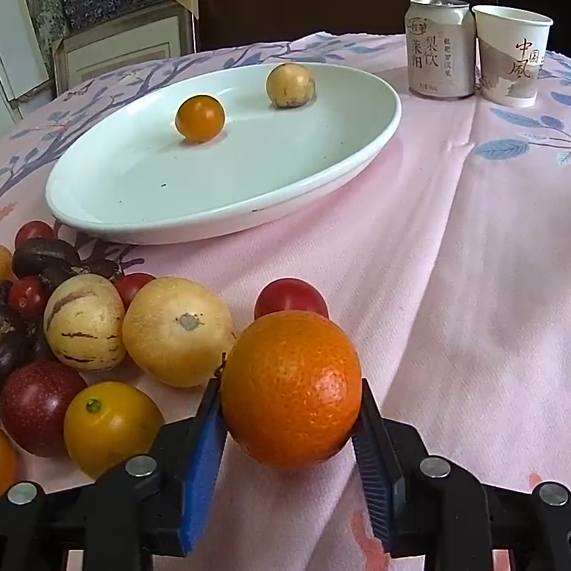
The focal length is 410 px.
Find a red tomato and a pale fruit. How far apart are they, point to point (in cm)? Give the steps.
Red tomato: pixel (285, 294), depth ≈ 15.2 cm
Pale fruit: pixel (179, 333), depth ≈ 14.0 cm
Difference across the image ≈ 4.0 cm
Depth difference = 15.2 − 14.0 = 1.2 cm
Distance = √(difference across the image² + depth difference²) = √(4.0² + 1.2²) = 4.2 cm
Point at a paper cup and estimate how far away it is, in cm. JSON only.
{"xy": [512, 38], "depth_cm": 24.5}
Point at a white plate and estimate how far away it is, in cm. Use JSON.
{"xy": [131, 181], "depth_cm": 27.7}
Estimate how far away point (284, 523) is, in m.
0.11
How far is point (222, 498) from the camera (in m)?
0.12
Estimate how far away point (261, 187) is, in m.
0.24
